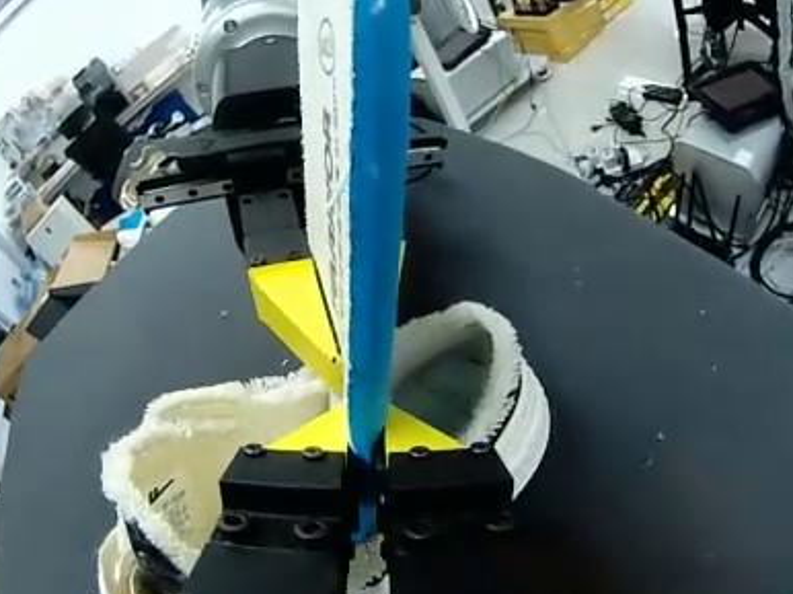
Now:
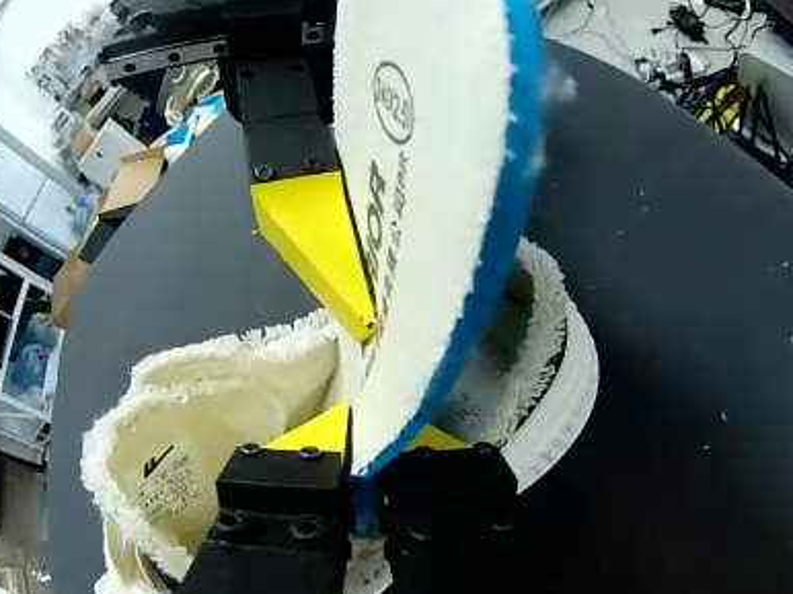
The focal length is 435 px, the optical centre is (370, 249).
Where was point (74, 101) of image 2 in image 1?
[29, 172]
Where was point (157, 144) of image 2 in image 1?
[108, 227]
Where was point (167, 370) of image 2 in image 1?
[179, 408]
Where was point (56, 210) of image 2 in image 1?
[2, 281]
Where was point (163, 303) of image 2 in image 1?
[129, 375]
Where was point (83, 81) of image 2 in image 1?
[38, 152]
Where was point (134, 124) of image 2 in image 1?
[85, 204]
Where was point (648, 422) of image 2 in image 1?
[594, 447]
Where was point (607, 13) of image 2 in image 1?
[549, 113]
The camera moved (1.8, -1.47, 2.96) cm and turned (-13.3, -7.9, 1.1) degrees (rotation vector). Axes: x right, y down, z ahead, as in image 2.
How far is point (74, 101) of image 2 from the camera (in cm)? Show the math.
Match in image 1: (29, 172)
Lens distortion: too large to triangulate
Estimated depth ≈ 377.7 cm
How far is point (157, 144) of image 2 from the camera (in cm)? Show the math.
Match in image 1: (108, 227)
Lens distortion: too large to triangulate
Estimated depth ≈ 151.6 cm
